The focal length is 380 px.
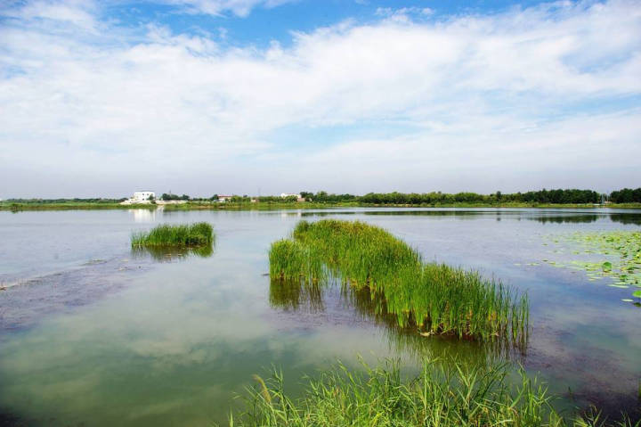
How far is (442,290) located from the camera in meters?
6.64

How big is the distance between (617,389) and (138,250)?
680 inches

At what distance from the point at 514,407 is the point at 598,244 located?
16834 millimetres

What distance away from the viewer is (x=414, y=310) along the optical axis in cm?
704

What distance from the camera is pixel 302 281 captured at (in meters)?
10.8

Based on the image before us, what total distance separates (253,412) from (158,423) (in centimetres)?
106

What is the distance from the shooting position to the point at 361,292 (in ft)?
31.2

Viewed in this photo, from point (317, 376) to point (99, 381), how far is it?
9.12ft

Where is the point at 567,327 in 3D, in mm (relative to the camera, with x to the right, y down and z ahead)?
(4424, 2041, 6875)

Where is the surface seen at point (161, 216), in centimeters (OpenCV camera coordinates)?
(-1983, 33, 4791)

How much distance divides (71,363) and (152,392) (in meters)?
1.75

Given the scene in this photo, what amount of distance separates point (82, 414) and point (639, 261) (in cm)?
1513

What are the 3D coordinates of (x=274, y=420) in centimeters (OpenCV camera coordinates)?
(-36, 164, 304)

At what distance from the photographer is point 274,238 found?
21.8 m

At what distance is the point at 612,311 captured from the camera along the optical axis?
7773 mm

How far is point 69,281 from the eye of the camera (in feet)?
35.7

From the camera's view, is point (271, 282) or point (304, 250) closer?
point (271, 282)

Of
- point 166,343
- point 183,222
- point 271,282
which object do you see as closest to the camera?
point 166,343

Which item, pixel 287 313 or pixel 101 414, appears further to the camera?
pixel 287 313

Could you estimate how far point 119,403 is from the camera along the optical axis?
14.5ft

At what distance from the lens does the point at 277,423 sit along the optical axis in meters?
3.22

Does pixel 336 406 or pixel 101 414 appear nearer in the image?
pixel 336 406

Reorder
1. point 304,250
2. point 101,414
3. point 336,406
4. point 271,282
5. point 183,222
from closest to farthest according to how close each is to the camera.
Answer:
point 336,406, point 101,414, point 271,282, point 304,250, point 183,222
